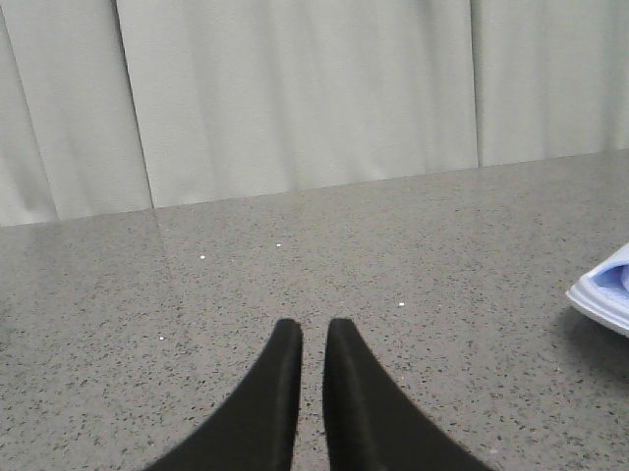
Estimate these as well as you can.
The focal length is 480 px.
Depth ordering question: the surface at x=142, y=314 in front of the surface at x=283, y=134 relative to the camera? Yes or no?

yes

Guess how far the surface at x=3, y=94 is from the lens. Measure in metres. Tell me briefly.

The depth is 0.563 metres.

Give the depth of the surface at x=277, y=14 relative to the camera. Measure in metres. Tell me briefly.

0.590 metres from the camera.

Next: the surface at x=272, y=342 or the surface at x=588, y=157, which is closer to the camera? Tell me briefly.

the surface at x=272, y=342

